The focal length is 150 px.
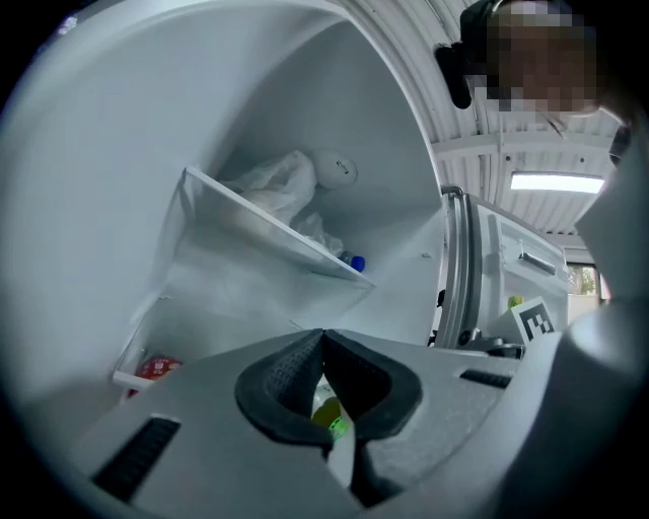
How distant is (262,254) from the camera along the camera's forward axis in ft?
1.509

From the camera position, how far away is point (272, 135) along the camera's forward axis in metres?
0.269

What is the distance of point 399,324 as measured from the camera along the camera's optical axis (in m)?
0.302

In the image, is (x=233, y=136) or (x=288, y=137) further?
(x=288, y=137)

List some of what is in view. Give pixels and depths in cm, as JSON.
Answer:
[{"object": "plastic bag", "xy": [274, 189], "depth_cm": 29.2}]

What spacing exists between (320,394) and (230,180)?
20.58 inches

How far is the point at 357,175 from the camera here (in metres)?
0.329

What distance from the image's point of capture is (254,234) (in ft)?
0.992

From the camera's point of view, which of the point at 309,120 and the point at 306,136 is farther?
the point at 306,136

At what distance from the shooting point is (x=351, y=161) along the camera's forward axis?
0.295 metres

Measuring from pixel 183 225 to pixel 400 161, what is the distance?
45.3 cm

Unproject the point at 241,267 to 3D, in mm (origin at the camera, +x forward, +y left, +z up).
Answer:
(415, 239, -28)

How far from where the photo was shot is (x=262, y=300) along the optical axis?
458mm

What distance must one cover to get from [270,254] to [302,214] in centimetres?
19.9

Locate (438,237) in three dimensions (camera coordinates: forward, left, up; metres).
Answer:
(0.311, -0.269, 0.046)

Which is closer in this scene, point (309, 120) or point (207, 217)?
point (309, 120)

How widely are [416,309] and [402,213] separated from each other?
0.827ft

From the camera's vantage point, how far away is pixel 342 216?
0.519 meters
